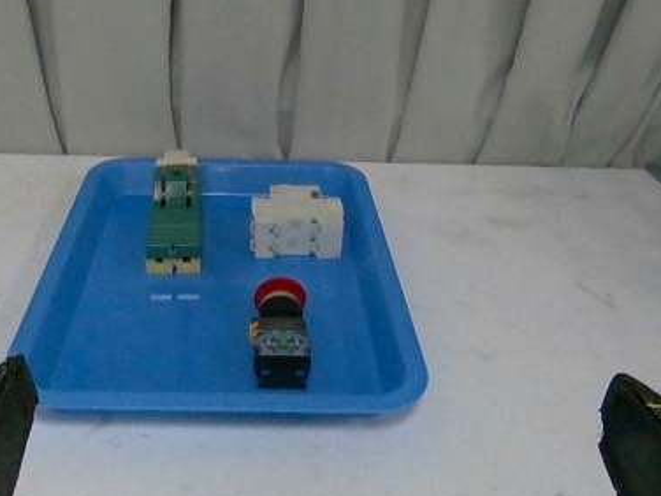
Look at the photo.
(1) From the blue tray at (104, 331), how far is the button at (280, 331)?
Solution: 134 mm
(2) please estimate depth for the spot at (11, 459)
Solution: 90 mm
(3) Estimate the real-world distance between the spot at (398, 87) and the spot at (11, 459).
Solution: 660 mm
